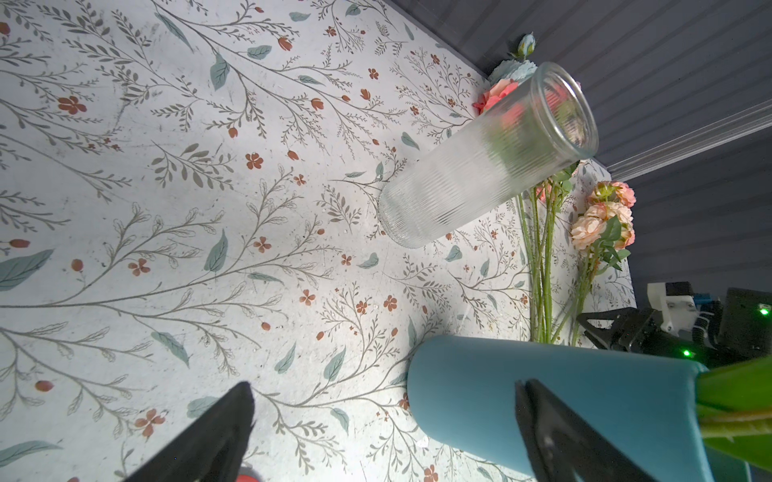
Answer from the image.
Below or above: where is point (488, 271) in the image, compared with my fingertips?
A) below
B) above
B)
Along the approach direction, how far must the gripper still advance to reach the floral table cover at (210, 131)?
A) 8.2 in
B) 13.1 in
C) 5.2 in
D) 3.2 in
A)
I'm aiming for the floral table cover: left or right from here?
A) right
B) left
B)
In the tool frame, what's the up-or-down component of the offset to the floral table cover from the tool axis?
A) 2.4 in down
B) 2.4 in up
B)
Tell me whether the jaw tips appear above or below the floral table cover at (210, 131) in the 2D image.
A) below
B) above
A)
